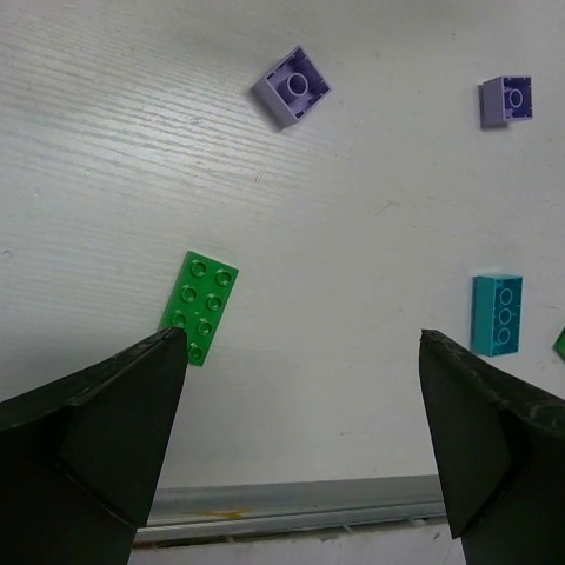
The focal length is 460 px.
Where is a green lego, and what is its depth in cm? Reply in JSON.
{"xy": [199, 307], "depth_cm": 27.6}
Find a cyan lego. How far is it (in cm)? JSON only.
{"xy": [497, 314], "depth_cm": 36.7}
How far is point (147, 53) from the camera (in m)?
0.253
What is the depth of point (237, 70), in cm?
27.6
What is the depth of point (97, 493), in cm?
9.1
